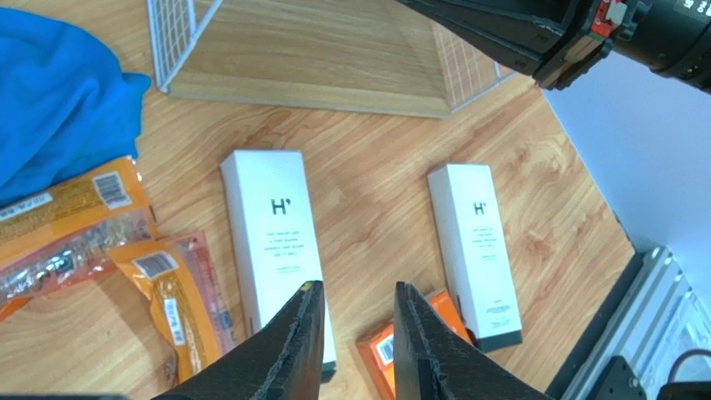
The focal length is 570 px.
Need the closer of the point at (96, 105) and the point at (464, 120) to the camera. point at (96, 105)
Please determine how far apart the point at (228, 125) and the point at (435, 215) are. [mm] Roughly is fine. 216
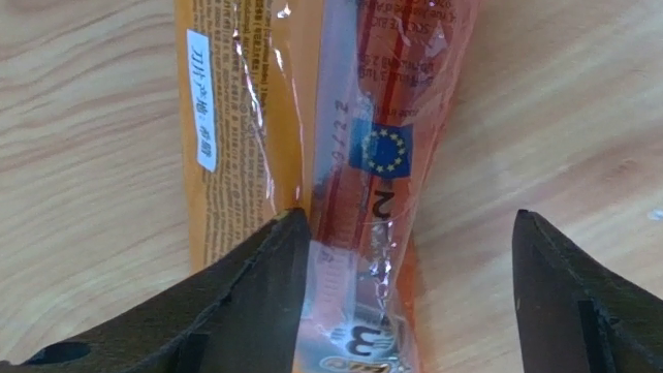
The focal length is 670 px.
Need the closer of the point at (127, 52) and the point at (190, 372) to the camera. point at (190, 372)
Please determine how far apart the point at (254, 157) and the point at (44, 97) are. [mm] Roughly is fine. 67
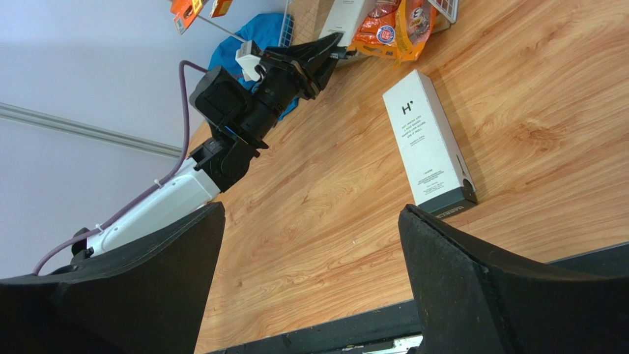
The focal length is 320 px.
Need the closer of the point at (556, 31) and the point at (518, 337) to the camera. point at (518, 337)
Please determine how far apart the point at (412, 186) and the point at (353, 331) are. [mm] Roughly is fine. 223
